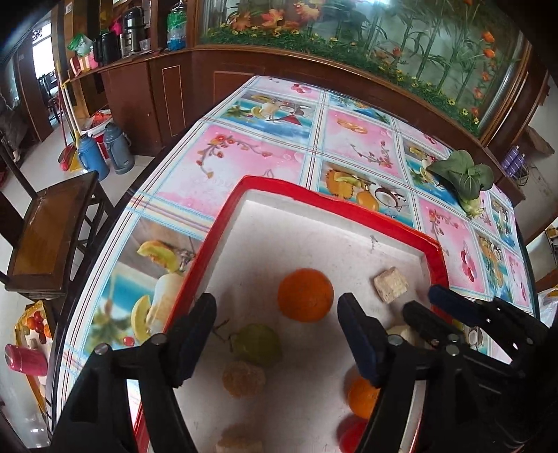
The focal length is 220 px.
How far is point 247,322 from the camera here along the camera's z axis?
0.445 ft

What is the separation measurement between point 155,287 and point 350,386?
156 millimetres

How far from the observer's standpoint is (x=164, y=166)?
7.20 inches

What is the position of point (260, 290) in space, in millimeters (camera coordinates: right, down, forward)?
(-11, 35, 149)

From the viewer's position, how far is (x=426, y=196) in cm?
24.8

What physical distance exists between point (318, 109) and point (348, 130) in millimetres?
63

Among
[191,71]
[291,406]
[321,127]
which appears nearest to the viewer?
[291,406]

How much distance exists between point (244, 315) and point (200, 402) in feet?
0.229

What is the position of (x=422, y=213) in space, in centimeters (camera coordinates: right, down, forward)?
(18.8, -3.4, 22.7)

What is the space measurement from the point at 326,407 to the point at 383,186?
0.241m

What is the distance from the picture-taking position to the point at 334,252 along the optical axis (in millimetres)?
174

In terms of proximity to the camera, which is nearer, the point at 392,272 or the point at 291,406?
the point at 291,406

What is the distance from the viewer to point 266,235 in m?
0.173

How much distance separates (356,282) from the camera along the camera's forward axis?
163mm

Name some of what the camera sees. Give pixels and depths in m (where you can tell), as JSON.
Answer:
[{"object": "red fruit", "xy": [352, 436]}, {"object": "block", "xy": [391, 289], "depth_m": 0.147}, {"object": "wooden chair", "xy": [49, 237]}, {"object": "orange", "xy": [304, 294], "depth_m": 0.124}, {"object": "green fruit", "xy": [258, 345], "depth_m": 0.112}, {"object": "red-rimmed tray", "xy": [314, 197], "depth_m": 0.168}]

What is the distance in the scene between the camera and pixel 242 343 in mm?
113

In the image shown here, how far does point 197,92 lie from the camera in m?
0.967

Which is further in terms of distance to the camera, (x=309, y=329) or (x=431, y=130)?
(x=431, y=130)
